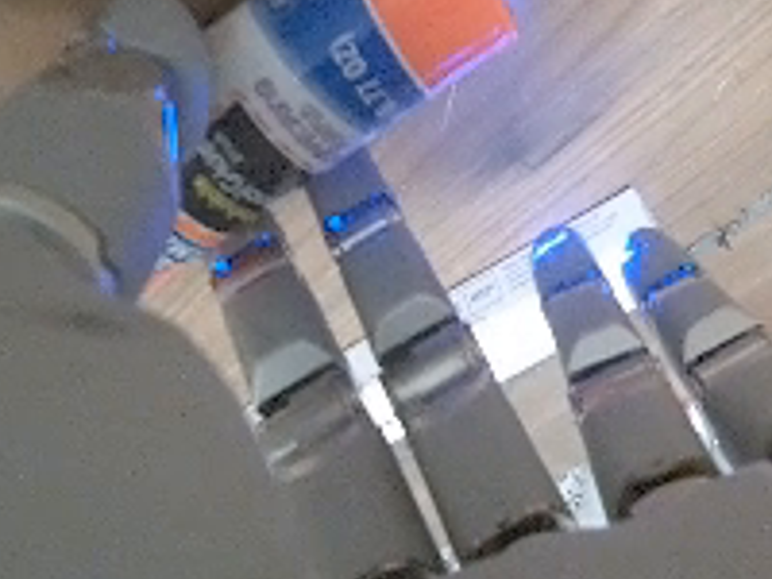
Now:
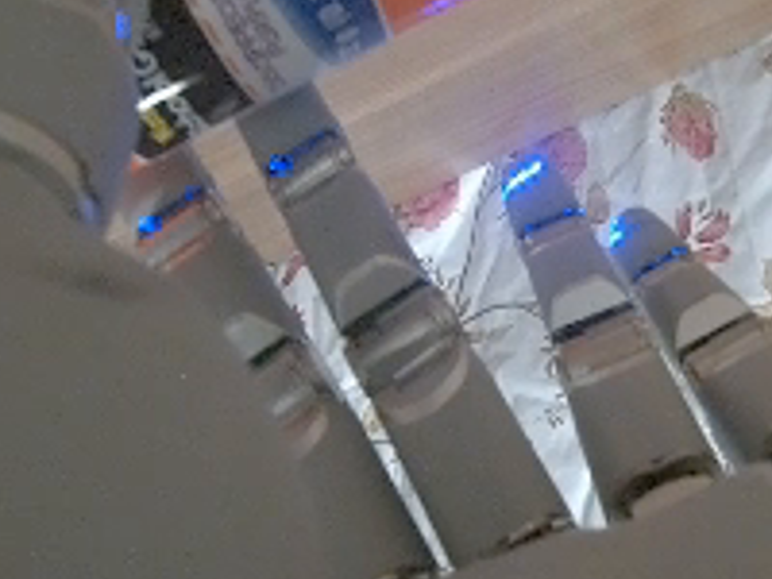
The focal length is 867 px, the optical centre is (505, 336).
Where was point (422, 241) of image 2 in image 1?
hidden
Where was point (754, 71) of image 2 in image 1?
out of view
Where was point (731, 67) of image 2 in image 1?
out of view
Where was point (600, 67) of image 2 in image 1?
out of view
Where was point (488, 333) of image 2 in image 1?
hidden
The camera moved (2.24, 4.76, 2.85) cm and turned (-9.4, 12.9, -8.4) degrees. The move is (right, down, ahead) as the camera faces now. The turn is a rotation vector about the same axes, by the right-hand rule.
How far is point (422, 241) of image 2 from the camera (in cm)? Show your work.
In image 1: hidden, so can't triangulate
Estimated depth ≈ 60.7 cm
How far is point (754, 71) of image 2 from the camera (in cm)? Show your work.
In image 1: out of view, so can't triangulate
Estimated depth ≈ 52.7 cm
